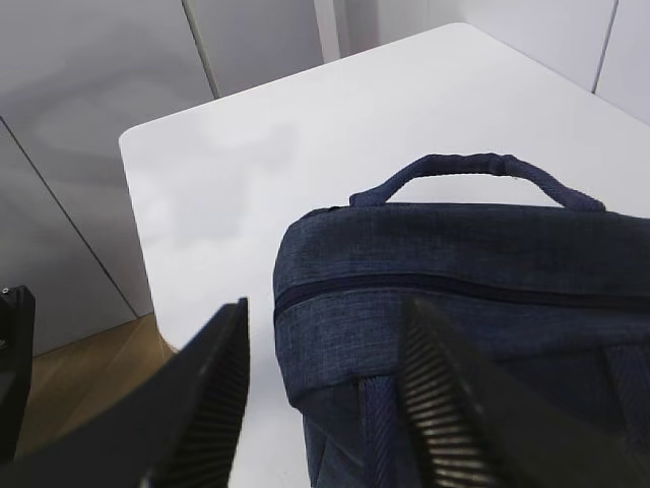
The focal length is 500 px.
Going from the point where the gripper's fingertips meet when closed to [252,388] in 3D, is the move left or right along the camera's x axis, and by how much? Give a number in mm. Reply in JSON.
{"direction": "left", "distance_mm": 63}

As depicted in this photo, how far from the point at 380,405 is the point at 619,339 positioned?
105mm

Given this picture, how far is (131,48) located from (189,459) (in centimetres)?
110.8

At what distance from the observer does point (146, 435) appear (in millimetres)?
67

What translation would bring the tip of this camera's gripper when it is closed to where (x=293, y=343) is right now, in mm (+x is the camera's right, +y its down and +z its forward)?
(-16, 34, 131)

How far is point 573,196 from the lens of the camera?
26.6 cm

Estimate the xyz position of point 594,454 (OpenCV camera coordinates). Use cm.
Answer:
(3.3, 2.8, 6.2)

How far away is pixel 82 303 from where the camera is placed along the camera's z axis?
142.5 centimetres

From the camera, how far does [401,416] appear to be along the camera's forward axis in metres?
0.215

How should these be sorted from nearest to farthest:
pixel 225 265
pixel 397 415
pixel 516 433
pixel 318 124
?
1. pixel 516 433
2. pixel 397 415
3. pixel 225 265
4. pixel 318 124

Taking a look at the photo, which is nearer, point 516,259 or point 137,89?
point 516,259

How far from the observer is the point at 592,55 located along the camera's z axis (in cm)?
64.4

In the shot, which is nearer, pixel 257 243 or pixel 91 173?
pixel 257 243

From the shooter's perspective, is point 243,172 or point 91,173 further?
point 91,173

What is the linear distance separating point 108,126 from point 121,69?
0.452ft

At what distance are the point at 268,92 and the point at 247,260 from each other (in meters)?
0.342

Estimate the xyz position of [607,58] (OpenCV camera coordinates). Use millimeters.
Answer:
(349, -207, 624)

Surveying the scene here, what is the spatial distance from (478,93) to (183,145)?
1.380 ft

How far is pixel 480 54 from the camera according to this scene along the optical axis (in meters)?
0.775

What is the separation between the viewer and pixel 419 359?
100 mm

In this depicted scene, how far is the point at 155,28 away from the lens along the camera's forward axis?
1.027 meters

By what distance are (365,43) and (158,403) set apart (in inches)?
53.44

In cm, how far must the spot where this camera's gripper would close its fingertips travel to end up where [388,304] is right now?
12.1

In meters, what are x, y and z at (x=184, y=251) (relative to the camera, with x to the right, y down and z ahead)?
(-0.159, 0.029, 0.555)

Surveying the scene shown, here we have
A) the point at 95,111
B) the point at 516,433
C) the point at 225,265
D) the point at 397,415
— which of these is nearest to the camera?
the point at 516,433

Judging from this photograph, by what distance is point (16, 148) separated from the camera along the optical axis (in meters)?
1.081

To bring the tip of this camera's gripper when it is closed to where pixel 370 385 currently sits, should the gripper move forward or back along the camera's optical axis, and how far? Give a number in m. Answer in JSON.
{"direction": "forward", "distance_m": 0.096}
